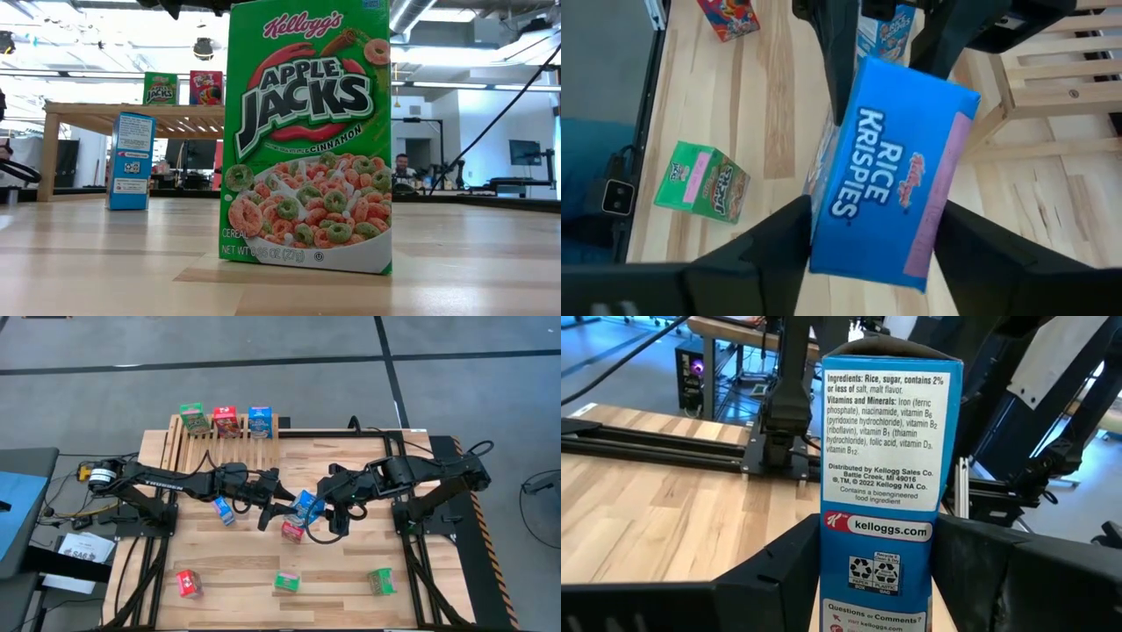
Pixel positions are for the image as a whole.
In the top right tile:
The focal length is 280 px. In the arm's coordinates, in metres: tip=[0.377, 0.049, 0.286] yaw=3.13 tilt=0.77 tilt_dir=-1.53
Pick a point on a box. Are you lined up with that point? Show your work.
Box: pixel (890, 171)
Spot straight below the gripper: (871, 208)
Error right in the picture ~ 0.005 m
Error up in the picture ~ 0.005 m
Picture right, in the arm's axes = (cos(yaw), sin(yaw)) = (cos(3.13), sin(3.13)) = (-1.000, 0.012)
Picture up, in the arm's axes = (-sin(yaw), cos(yaw)) = (-0.012, -1.000)
Move = error right * picture right + error up * picture up = 0.005 * (-1.000, 0.012) + 0.005 * (-0.012, -1.000) = (-0.005, -0.005) m
New position = tip + move = (0.377, 0.049) + (-0.005, -0.005) = (0.372, 0.044) m
Distance to move = sqrt((-0.005)**2 + (-0.005)**2) = 0.007 m
Lined up (within 0.02 m)? 0.007 < 0.02, so yes
